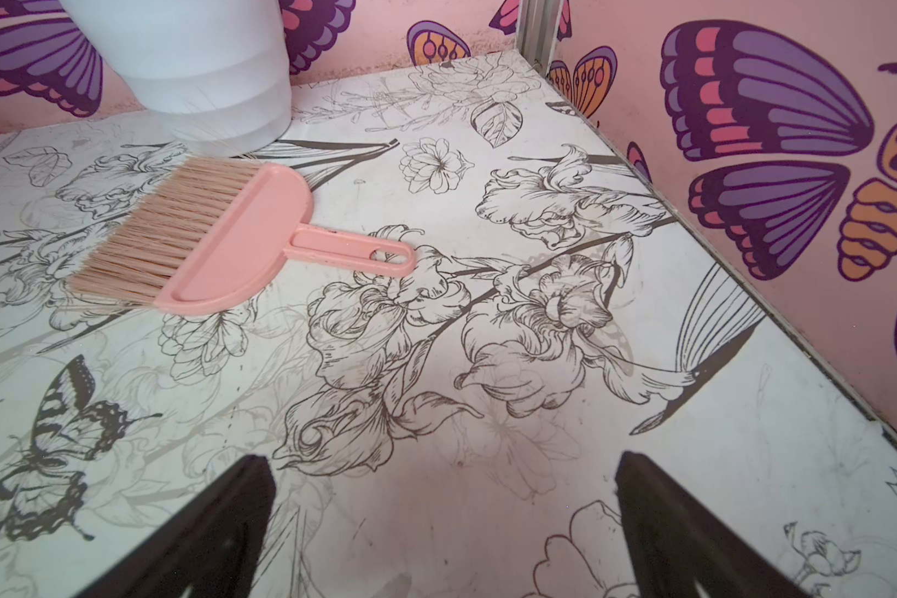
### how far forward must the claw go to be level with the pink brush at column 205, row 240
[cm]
It's 15 centimetres.

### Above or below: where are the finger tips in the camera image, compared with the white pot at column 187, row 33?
In the camera image, the finger tips are below the white pot at column 187, row 33.

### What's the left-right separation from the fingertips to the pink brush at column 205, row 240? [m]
For the pink brush at column 205, row 240: 0.15 metres left.

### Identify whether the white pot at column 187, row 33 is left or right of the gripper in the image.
Hmm, left.

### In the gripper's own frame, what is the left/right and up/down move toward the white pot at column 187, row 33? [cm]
Move the gripper 15 centimetres left and 11 centimetres up.

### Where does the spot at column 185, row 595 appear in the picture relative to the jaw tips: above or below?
In the picture, the spot at column 185, row 595 is below the jaw tips.

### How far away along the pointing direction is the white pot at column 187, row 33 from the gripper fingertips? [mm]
Approximately 187 millimetres.

